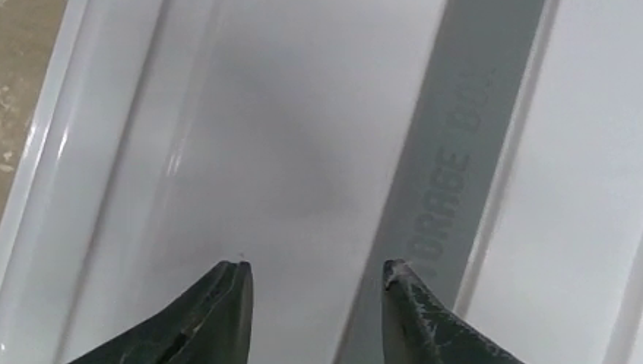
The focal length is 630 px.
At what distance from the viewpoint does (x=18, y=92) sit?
28.2 cm

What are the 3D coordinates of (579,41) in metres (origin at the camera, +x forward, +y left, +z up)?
(0.185, -0.078, 0.042)

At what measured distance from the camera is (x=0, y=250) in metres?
0.15

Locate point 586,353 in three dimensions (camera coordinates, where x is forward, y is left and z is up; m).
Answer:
(0.202, -0.087, -0.056)

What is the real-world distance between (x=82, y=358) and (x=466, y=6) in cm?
13.4

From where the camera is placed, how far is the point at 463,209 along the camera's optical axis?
0.592ft

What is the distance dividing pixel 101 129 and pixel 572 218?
0.14m

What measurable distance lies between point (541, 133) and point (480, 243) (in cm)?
3.8

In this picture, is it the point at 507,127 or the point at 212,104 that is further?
the point at 507,127

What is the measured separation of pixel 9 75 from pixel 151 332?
0.22 metres

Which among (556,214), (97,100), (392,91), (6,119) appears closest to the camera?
(97,100)

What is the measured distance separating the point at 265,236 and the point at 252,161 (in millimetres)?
20

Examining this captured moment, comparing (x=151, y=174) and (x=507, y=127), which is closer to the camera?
(x=151, y=174)

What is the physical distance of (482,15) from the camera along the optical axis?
0.572 feet

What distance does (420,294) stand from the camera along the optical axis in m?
0.12

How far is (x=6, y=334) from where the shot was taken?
0.490 feet

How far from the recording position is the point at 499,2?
0.17 metres

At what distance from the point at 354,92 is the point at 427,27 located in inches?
1.10

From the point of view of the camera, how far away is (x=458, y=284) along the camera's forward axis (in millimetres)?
183

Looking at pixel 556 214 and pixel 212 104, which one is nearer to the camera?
pixel 212 104

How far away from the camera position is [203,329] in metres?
0.10

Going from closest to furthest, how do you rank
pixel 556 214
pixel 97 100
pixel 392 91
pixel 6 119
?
pixel 97 100 → pixel 392 91 → pixel 556 214 → pixel 6 119

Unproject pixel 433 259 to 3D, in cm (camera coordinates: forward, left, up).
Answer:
(18.0, -3.2, -2.2)
